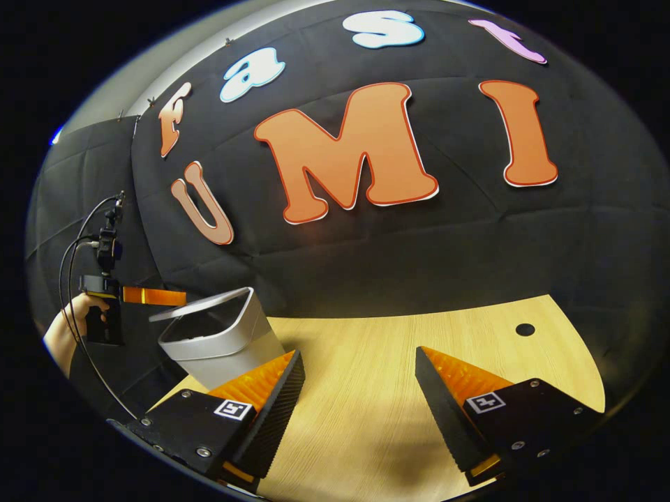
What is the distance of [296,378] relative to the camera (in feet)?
0.401

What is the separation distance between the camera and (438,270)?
0.536 metres

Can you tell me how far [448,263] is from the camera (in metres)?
0.517

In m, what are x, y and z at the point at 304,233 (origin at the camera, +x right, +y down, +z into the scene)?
(-0.082, -0.052, 0.600)

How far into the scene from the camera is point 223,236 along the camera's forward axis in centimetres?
64.5

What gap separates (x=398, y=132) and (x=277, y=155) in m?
0.301

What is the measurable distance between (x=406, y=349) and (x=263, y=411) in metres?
0.555

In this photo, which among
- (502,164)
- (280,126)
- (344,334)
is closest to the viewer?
(502,164)

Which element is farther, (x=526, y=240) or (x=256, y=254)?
(x=256, y=254)

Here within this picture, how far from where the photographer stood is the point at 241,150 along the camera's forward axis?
528 mm

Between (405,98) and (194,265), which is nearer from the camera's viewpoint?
(405,98)

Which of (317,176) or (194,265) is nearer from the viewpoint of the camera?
(317,176)

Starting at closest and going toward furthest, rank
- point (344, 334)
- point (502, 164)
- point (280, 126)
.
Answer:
point (502, 164) < point (280, 126) < point (344, 334)

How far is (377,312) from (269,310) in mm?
396

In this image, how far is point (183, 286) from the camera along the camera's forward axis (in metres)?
0.799

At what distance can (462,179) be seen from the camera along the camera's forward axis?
1.351 feet

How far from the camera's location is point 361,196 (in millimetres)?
506

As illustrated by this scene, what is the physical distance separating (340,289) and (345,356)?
0.225m

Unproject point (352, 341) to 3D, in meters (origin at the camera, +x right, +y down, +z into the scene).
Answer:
(0.050, 0.306, 0.622)

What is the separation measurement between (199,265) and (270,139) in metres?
0.562

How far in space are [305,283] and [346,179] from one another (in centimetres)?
37.1

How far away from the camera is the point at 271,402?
82 mm

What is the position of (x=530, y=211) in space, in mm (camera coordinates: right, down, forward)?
(461, -113, 375)
